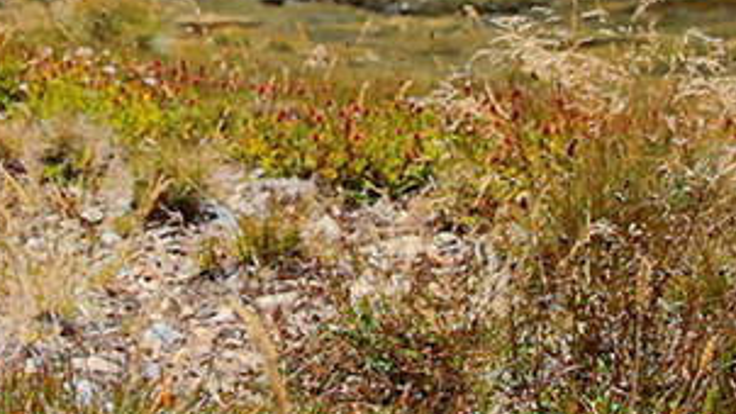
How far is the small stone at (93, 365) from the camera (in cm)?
437.5
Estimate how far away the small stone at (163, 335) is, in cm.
473.4
